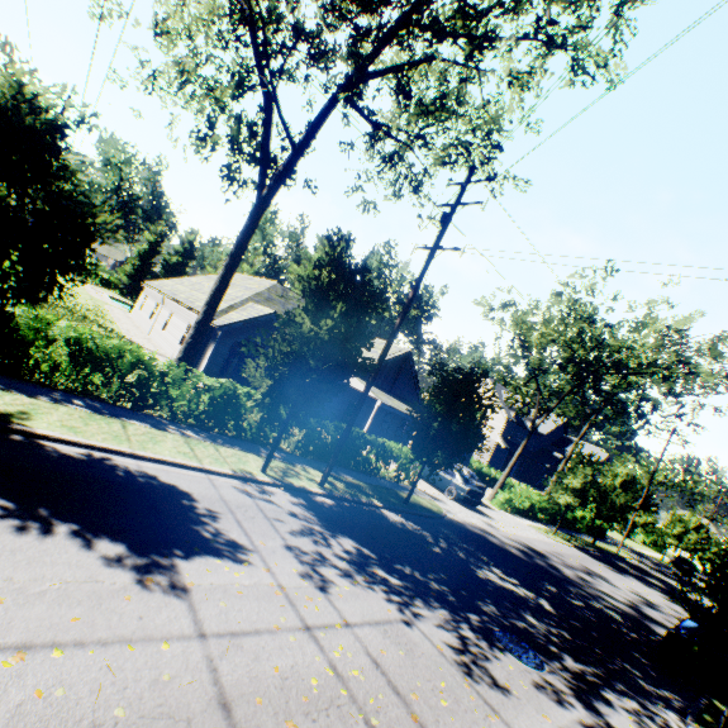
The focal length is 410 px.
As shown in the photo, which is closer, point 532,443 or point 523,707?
point 523,707

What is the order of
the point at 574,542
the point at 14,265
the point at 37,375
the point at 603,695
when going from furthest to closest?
the point at 574,542
the point at 37,375
the point at 603,695
the point at 14,265

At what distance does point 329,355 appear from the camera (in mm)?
11702

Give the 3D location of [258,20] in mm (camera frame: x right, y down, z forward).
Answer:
(-4248, -13701, 16259)

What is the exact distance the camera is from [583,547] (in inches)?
1135

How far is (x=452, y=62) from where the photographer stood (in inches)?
572

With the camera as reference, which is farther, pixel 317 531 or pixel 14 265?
pixel 317 531

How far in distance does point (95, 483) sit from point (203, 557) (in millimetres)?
2617

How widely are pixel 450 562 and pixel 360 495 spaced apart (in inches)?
149

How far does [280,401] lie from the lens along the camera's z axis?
1146 cm

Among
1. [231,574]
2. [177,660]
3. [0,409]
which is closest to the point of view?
[177,660]

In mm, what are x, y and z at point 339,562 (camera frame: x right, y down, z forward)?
(-559, 4461, 8983)

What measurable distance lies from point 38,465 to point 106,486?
46.6 inches

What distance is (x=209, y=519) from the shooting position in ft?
26.5

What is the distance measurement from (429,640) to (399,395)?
26.0 meters

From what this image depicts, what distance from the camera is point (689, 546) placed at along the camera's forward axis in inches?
2108

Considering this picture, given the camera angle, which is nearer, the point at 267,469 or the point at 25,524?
the point at 25,524

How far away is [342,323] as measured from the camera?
1173cm

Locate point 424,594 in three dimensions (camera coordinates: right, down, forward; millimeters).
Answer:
(1401, 5419, 9478)

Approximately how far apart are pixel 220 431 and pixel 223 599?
29.7ft

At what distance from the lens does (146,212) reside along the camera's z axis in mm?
75654

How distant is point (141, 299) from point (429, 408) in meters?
32.4

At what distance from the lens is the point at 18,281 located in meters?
7.39
